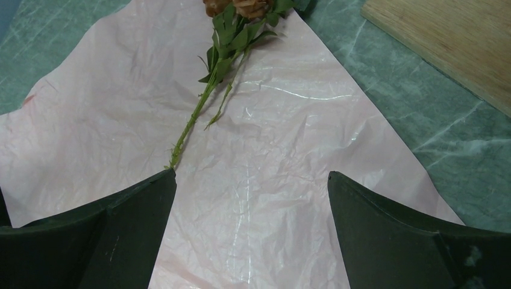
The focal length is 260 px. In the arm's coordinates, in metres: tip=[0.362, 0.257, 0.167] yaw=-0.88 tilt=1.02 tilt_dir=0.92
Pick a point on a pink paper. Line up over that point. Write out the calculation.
Pink paper: at (89, 136)
Spot straight below the gripper: (303, 174)
Error right in the picture ≈ -0.334 m
Error up in the picture ≈ 0.056 m
Picture right, in the arm's axes = (cos(yaw), sin(yaw)) = (cos(-0.88), sin(-0.88)) = (0.637, -0.771)
Picture up, in the arm's axes = (-sin(yaw), cos(yaw)) = (0.771, 0.637)
Move = error right × picture right + error up × picture up = -0.334 × (0.637, -0.771) + 0.056 × (0.771, 0.637) = (-0.170, 0.293) m
Target = tip + move = (0.362, 0.257) + (-0.170, 0.293) = (0.192, 0.550) m
Distance to move = √((-0.170)² + 0.293²) = 0.339 m
Already lined up (within 0.02 m)? 0.339 ≥ 0.02, so no
